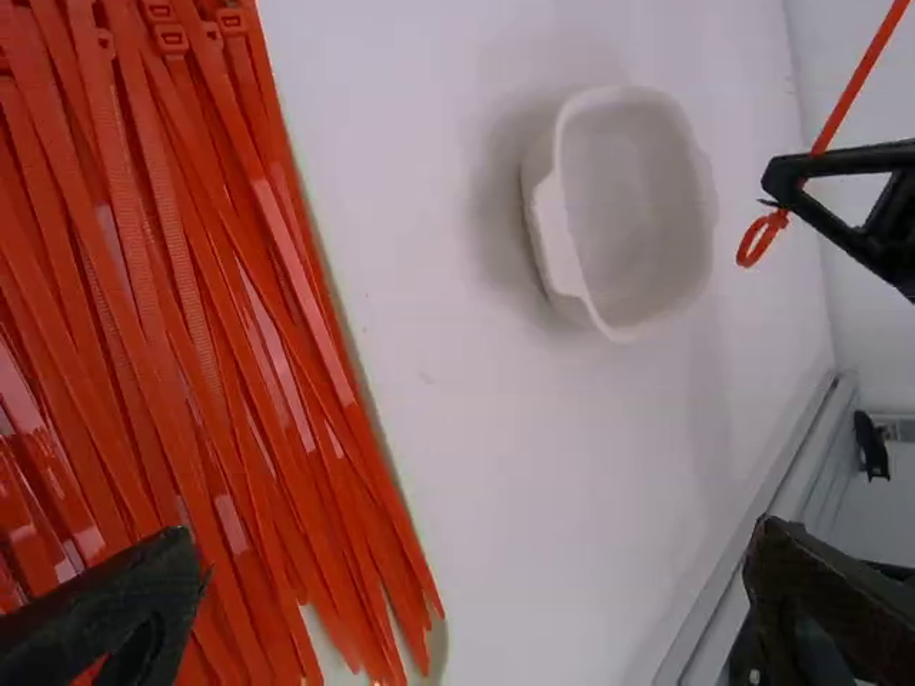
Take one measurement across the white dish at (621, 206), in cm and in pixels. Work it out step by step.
Real size ≈ 14.3 cm
Edges: (601, 89), (641, 330)
Apparent size = sqrt((641 - 601)^2 + (330 - 89)^2) = 244 px
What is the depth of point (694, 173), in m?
0.408
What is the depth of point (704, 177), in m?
0.412
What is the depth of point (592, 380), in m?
0.370
